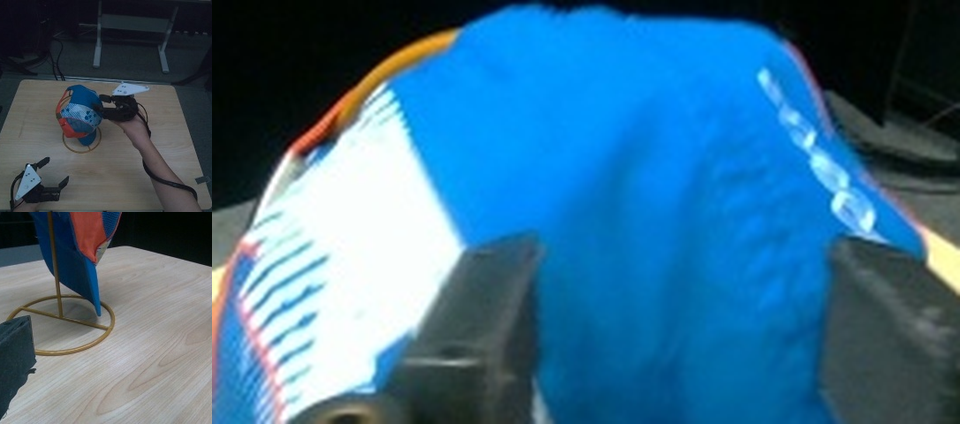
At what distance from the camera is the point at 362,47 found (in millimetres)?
1289

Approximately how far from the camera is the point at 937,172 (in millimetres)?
1569

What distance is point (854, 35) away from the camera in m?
1.461

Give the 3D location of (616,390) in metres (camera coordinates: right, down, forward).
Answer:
(0.005, 0.028, 0.117)

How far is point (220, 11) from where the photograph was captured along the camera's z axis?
116.3 cm

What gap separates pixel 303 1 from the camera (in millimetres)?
1207

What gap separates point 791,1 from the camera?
1.517 m

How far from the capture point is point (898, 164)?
1596 mm

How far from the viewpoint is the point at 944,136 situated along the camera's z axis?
161.1cm

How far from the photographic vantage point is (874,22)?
141.4 centimetres

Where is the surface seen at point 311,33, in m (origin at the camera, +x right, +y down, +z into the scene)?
(-0.437, -0.284, 1.237)
